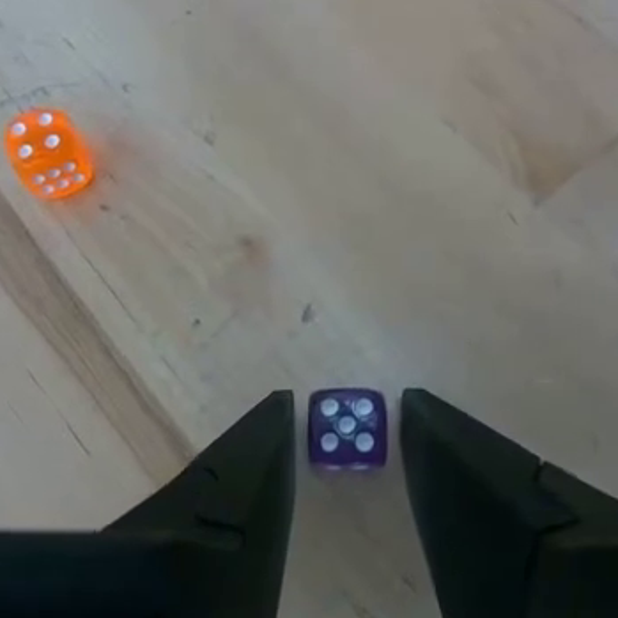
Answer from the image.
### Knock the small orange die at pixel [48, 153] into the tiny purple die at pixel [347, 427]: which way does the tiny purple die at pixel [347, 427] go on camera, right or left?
Right

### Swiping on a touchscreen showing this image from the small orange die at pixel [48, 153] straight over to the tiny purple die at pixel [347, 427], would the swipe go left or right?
Right

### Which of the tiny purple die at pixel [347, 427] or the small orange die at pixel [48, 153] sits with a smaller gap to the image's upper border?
The small orange die

